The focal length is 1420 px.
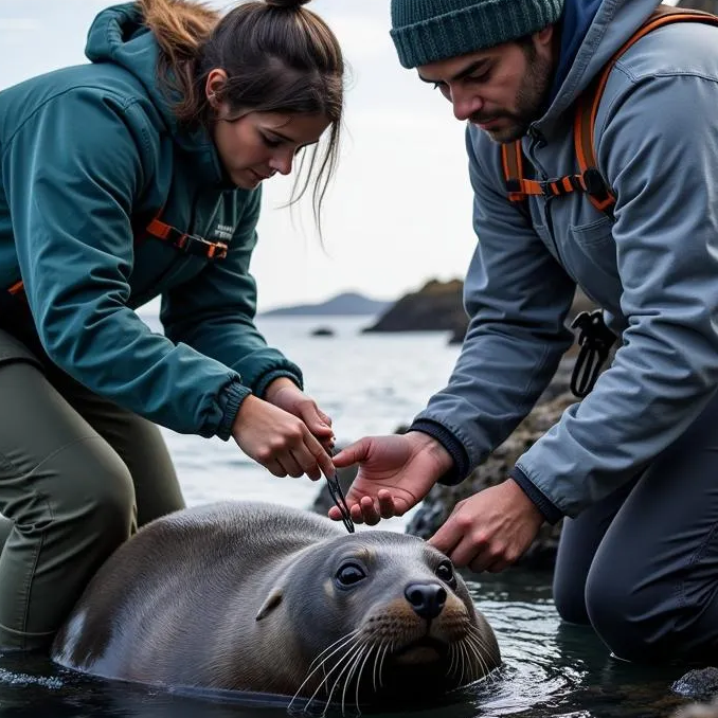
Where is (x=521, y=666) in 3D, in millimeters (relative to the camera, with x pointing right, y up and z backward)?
(528, -999, -4605)

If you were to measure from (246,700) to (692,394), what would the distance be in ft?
5.27

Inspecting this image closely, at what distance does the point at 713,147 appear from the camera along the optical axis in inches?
156

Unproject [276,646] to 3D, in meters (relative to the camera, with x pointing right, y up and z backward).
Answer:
(-0.25, -0.88, -4.33)

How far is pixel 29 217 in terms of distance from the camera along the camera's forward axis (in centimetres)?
468

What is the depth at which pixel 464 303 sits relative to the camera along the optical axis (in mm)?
5502

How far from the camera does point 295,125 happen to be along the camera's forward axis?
190 inches

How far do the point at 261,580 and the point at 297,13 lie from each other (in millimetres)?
1944

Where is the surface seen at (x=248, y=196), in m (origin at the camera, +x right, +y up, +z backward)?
(-0.44, 0.64, -5.60)

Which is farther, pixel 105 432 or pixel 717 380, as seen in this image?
pixel 105 432

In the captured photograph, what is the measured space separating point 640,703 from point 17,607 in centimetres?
224

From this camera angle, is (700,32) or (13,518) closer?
(700,32)

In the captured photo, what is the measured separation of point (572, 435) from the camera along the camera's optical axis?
4.01 meters

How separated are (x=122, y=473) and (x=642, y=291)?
80.1 inches

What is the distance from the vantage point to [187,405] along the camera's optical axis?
14.4 ft

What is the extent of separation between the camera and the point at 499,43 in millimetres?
4268

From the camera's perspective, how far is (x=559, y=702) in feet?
13.2

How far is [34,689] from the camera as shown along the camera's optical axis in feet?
14.4

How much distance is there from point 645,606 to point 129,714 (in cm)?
160

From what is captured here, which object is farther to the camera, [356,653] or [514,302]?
[514,302]

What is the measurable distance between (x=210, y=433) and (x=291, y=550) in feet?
2.33
